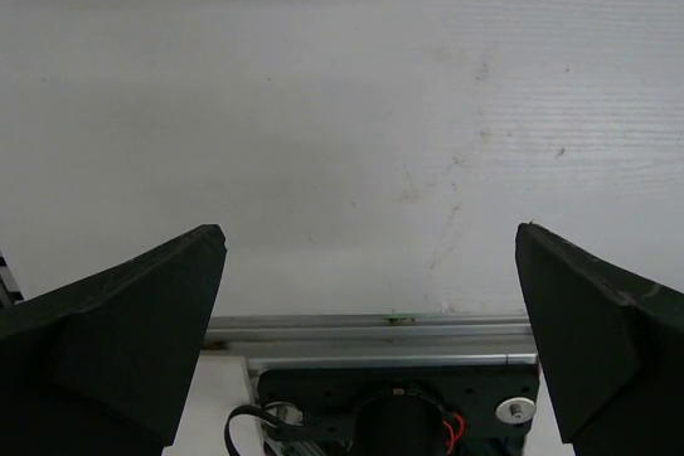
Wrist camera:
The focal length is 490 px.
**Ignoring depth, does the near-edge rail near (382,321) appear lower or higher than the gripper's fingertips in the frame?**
lower

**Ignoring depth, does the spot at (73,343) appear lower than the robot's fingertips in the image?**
yes

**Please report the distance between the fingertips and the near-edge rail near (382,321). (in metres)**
0.191

